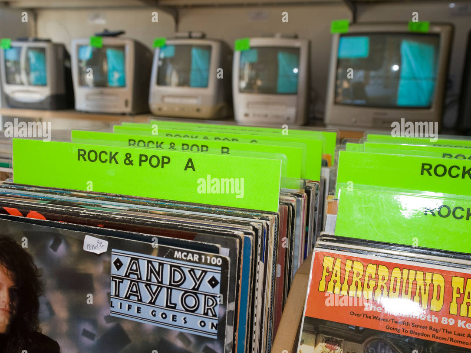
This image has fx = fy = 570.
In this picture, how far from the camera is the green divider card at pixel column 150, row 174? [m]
0.72

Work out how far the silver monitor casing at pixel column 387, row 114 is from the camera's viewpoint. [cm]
156

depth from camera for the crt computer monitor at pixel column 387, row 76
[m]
1.56

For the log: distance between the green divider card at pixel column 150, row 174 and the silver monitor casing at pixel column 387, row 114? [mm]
1030

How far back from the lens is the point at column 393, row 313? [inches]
24

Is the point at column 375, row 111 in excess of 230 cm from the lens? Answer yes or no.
no

